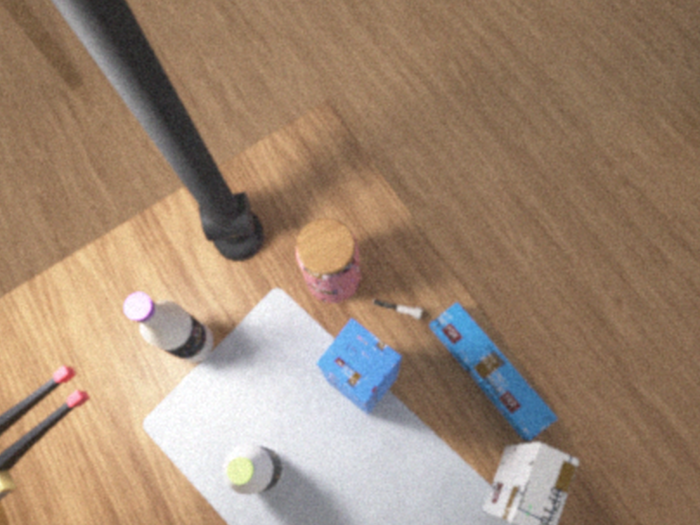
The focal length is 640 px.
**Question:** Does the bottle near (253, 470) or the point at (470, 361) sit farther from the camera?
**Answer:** The point at (470, 361)

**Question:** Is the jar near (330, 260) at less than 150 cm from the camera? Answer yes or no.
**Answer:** Yes

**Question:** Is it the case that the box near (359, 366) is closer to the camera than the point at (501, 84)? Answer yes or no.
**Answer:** Yes

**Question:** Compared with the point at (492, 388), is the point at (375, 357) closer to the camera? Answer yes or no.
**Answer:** Yes

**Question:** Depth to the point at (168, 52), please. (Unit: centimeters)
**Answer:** 182 cm

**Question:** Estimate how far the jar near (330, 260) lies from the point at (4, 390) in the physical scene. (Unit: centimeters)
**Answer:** 54 cm

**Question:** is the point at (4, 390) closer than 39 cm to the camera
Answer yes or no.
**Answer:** No

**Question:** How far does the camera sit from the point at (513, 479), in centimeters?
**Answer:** 74 cm

